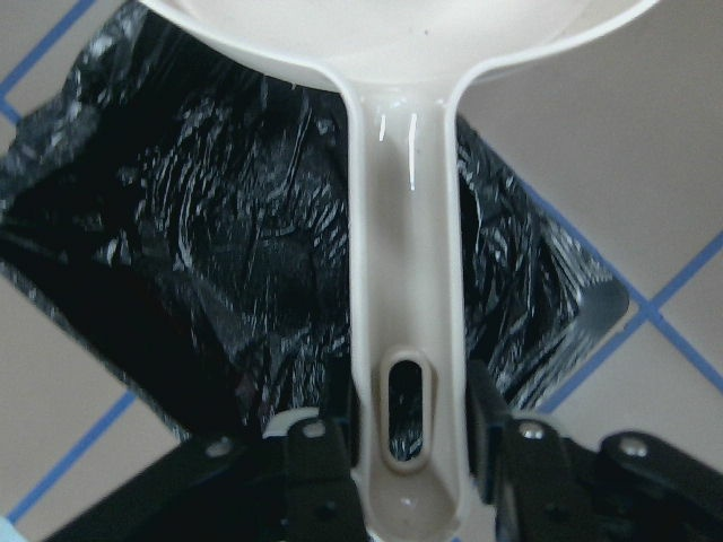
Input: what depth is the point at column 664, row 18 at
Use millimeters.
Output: The camera is 420 millimeters from the point at column 664, row 18.
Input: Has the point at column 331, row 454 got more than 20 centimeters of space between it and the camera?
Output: no
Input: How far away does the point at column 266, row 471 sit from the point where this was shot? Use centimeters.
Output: Approximately 10.4 centimeters.
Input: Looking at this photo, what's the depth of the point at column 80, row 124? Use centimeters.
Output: Close to 35.6 centimeters.
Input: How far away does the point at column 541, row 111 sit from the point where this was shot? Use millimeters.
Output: 416 millimeters.
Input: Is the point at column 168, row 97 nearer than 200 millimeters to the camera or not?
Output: no
